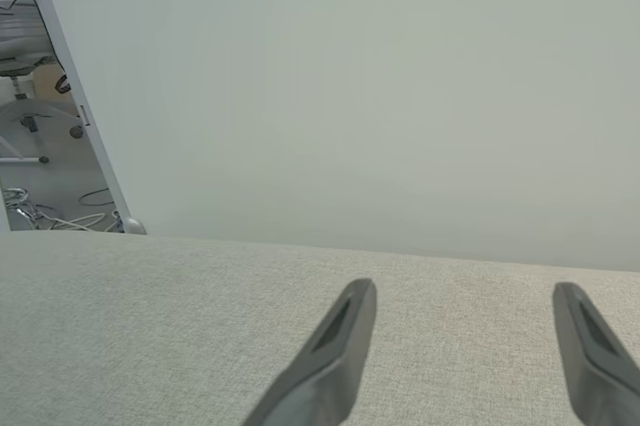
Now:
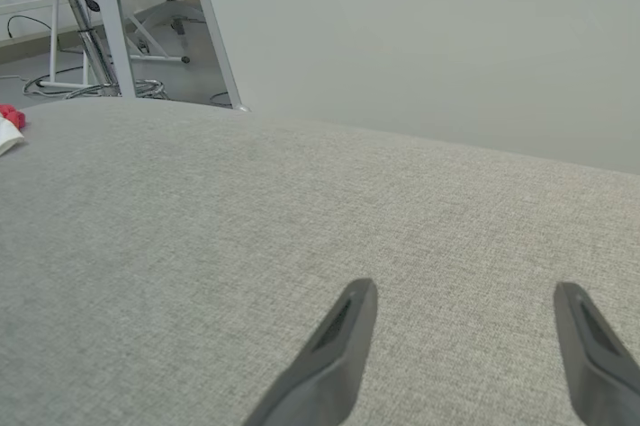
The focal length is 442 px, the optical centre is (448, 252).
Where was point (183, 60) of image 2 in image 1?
[40, 161]
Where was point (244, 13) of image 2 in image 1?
[133, 143]
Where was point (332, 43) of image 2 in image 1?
[218, 167]
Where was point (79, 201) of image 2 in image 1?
[57, 330]
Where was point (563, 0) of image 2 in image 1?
[393, 139]
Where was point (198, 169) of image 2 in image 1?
[141, 295]
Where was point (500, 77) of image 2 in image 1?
[357, 189]
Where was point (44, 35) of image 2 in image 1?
out of view
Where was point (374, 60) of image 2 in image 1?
[256, 179]
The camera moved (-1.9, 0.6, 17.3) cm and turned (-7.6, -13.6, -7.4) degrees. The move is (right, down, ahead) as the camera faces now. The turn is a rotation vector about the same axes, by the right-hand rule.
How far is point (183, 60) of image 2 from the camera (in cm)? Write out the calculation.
Match in image 1: (40, 161)
Lens distortion: too large to triangulate
Depth by eye ≈ 206.0 cm
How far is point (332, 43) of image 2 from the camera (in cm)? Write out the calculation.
Match in image 1: (218, 167)
Lens distortion: small
With the camera's turn undone = (218, 167) rotated by (7.6, 13.6, 7.4) degrees = (348, 93)
Disparity in y = 93 - 43 = 50 px
Pixels from centre = 93 - 252 = -159 px
Depth = (focal length × move down - pixels from centre × move ahead) / disparity = (442 × 0.6 - (-159) × 17.3) / 50 = (265.2 - (-2750.7)) / 50 = 3015.9 / 50 = 60.3 cm
